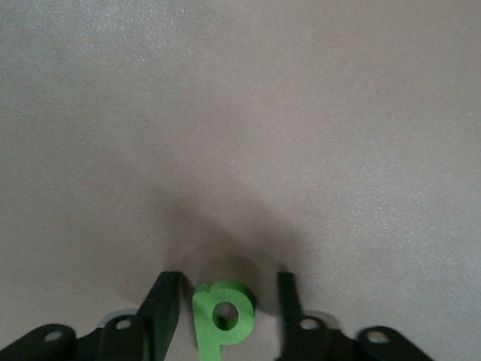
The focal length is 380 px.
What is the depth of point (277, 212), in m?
0.152
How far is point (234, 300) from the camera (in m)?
0.148
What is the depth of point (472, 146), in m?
0.150
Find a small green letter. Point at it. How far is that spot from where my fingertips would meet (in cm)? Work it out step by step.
Where the fingertips would meet: pixel (226, 307), depth ≈ 16.4 cm
Small green letter: pixel (215, 331), depth ≈ 15.0 cm
Forward = object depth - fingertip depth = 15.0 - 16.4 = -1.4 cm
Right of the fingertips ≈ -0.4 cm
Down from the fingertips ≈ 0.4 cm
Total distance = sqrt(forward^2 + right^2 + down^2) = sqrt((-1.4)^2 + (-0.4)^2 + 0.4^2) = 1.5 cm
